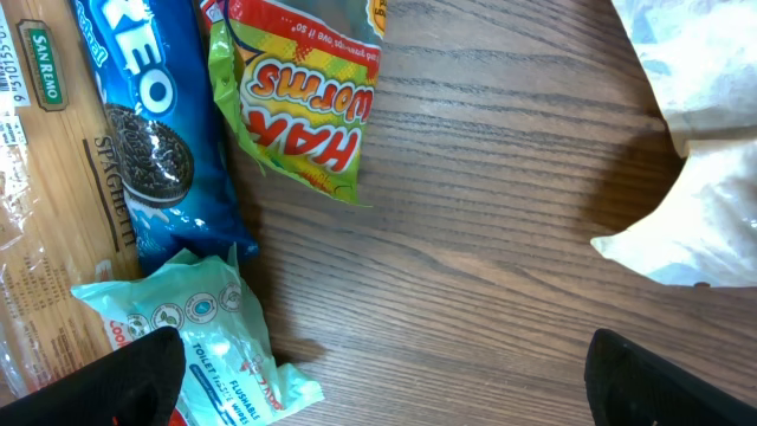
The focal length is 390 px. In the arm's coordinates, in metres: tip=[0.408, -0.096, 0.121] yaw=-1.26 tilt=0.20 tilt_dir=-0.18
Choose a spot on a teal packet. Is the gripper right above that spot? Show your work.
Teal packet: pixel (195, 297)
Spot straight below the gripper: (357, 210)
Gap right in the image ≈ -0.077 m
Gap up in the image ≈ -0.029 m
Image right, in the arm's axes = (cos(yaw), sin(yaw)) = (cos(-1.26), sin(-1.26)) = (0.306, -0.952)
Image up, in the arm's axes = (-sin(yaw), cos(yaw)) = (0.952, 0.306)
Move = gap right × image right + gap up × image up = -0.077 × (0.306, -0.952) + (-0.029) × (0.952, 0.306) = (-0.051, 0.064) m
Goal = tip + move = (0.408, -0.096) + (-0.051, 0.064) = (0.357, -0.032) m
Distance to move = √((-0.051)² + 0.064²) = 0.082 m
Lined up (within 0.02 m)? 0.082 ≥ 0.02, so no
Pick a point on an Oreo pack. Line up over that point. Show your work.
Oreo pack: pixel (140, 33)
Spot straight below the gripper: (357, 210)
Gap right in the image ≈ -0.088 m
Gap up in the image ≈ 0.085 m
Image right, in the arm's axes = (cos(yaw), sin(yaw)) = (cos(-1.26), sin(-1.26)) = (0.306, -0.952)
Image up, in the arm's axes = (-sin(yaw), cos(yaw)) = (0.952, 0.306)
Move = gap right × image right + gap up × image up = -0.088 × (0.306, -0.952) + 0.085 × (0.952, 0.306) = (0.054, 0.110) m
Goal = tip + move = (0.408, -0.096) + (0.054, 0.110) = (0.462, 0.014) m
Distance to move = √(0.054² + 0.110²) = 0.123 m
Lined up before moving (within 0.02 m)? 0.123 ≥ 0.02, so no
